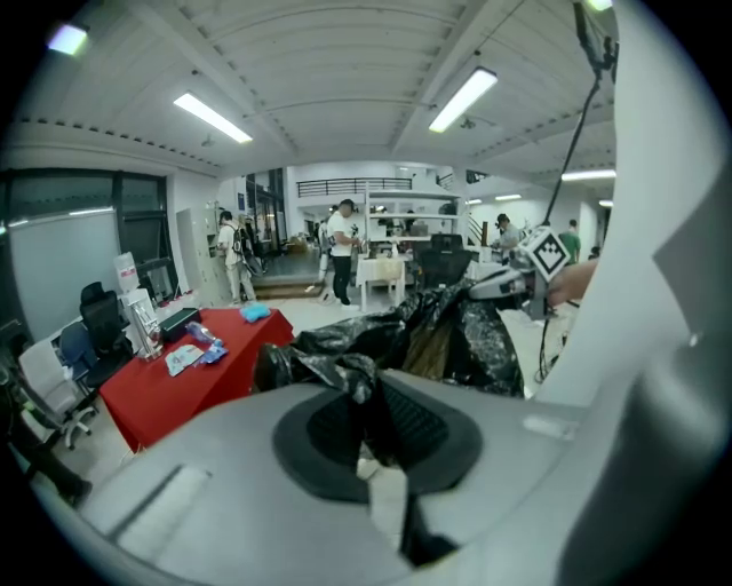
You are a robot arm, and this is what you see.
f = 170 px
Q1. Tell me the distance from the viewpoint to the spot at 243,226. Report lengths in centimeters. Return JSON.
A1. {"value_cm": 356.2}

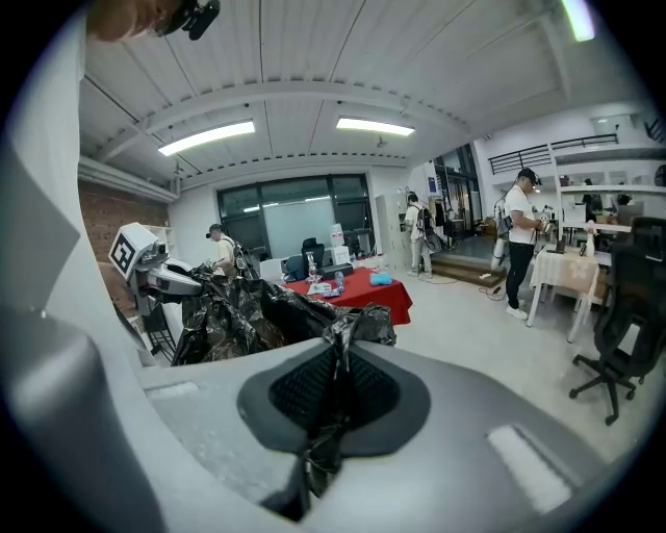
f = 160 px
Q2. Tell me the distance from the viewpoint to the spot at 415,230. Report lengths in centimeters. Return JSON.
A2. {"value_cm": 285.8}

